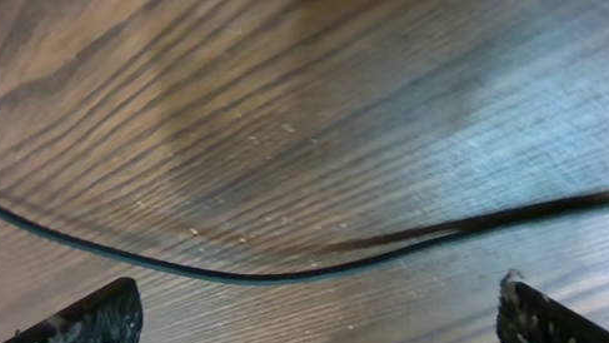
Input: From the camera's viewpoint, is the spot at (538,249) closer in than the spot at (594,28)? Write 1 for yes and 0 for no.
Output: 0
Input: does the spot at (318,279) sit closer to the lens than the spot at (99,14) does
Write 1 for yes and 0 for no.
Output: 0
Input: distance camera the spot at (529,112)
Tell me briefly.
Output: 108 mm or so.
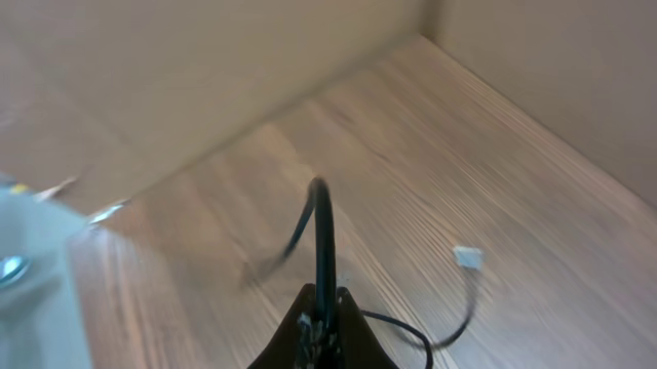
Input: From the camera's viewpoint, is the spot at (60,254) closer in than the spot at (98,340)? Write 1 for yes and 0 for no.
Output: 0
Input: distance camera the spot at (433,196)
Tell me briefly.
Output: 544 mm or so.
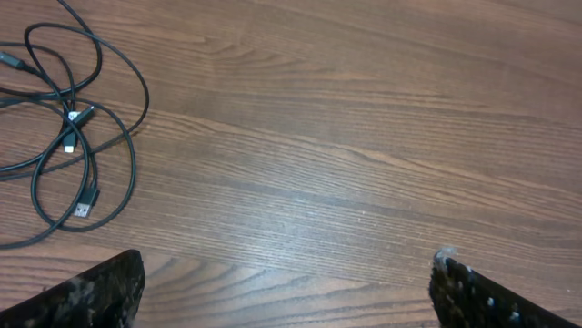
Input: From the camera's viewpoint, is the spot at (489,165) closer in than the spot at (171,151)? Write 1 for yes and 0 for no.
Output: 0
Input: distance camera the spot at (258,284)
Tell me briefly.
Output: 306 mm or so.
